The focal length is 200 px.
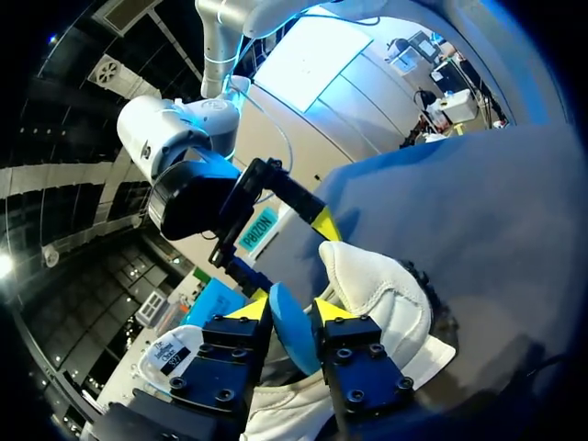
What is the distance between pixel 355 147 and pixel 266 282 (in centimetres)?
215.5

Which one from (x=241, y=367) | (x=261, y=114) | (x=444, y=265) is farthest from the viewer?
(x=261, y=114)

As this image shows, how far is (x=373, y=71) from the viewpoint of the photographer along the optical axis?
170.4 cm

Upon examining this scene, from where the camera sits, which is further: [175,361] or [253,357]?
[175,361]

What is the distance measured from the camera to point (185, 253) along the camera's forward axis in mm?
2332

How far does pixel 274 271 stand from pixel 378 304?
21.16 inches

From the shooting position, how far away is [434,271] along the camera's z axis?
152 mm

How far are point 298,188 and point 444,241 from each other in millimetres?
164

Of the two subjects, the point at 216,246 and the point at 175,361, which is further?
the point at 216,246

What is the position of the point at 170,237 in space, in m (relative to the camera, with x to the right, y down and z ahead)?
(-0.103, 0.011, 0.140)

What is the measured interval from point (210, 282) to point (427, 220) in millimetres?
630

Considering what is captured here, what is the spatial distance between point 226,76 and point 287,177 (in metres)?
0.515

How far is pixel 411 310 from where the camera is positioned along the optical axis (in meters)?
0.087

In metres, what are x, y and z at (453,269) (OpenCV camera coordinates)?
(0.149, 0.042, 0.131)

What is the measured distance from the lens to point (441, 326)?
0.351 feet

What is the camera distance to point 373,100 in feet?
6.079

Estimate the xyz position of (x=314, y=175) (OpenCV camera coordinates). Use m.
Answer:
(0.239, -0.543, 2.057)

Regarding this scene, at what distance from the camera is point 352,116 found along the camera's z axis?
1906 mm

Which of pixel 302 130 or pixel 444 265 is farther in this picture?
pixel 302 130

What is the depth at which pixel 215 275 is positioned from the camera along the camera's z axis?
7.874ft

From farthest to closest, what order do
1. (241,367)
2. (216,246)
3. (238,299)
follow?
(238,299)
(216,246)
(241,367)

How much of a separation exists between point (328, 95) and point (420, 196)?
7.010 ft

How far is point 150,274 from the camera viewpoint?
17.047 feet
